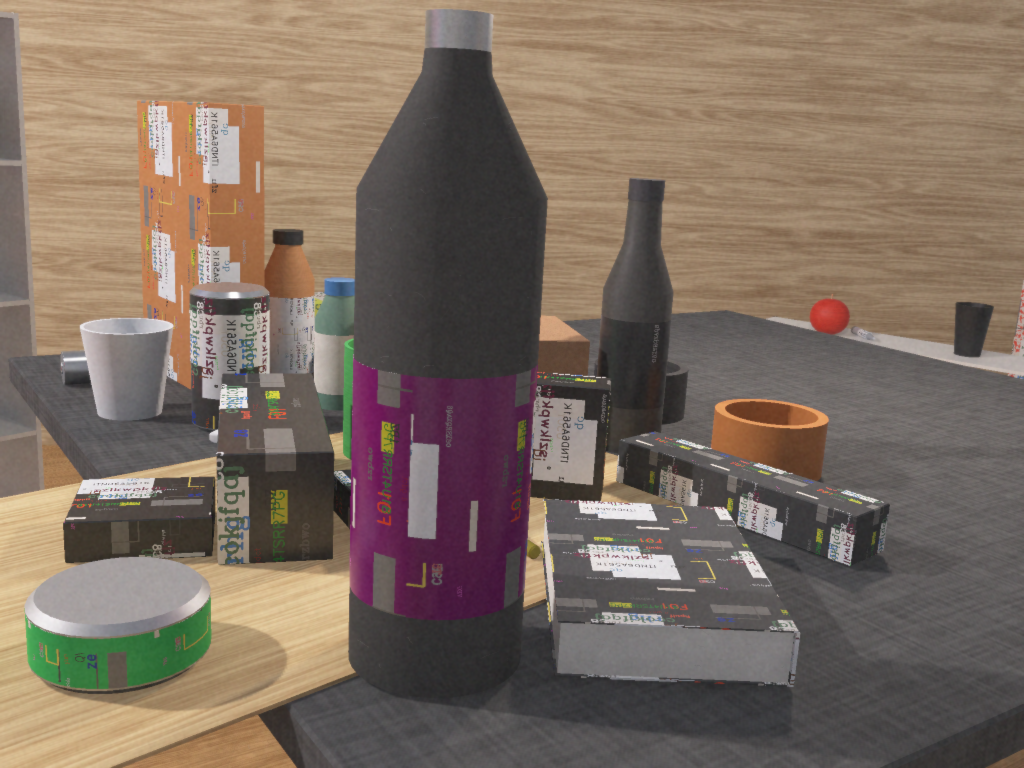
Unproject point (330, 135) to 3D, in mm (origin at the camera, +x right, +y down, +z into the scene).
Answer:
(-539, -739, 3113)

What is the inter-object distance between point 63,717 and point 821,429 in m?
0.596

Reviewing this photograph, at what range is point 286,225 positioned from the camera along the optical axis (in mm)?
3162

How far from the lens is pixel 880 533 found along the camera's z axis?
27.41 inches

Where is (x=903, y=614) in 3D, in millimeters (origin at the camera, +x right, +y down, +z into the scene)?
(230, 136, 616)

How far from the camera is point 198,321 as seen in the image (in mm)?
875

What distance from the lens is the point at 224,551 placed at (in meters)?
0.626

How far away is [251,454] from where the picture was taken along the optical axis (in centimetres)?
61.6

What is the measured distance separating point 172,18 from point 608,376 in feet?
8.426

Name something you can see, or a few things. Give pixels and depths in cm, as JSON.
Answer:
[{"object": "box", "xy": [273, 471], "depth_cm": 62.1}]

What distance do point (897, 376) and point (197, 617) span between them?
0.993m

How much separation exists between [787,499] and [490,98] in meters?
0.374

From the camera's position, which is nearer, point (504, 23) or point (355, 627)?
point (355, 627)

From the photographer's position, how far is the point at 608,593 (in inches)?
21.49

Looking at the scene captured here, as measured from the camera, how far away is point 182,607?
49.6 cm

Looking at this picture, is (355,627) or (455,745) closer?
(455,745)

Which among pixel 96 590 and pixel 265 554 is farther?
pixel 265 554

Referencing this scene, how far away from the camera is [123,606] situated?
49.2 centimetres
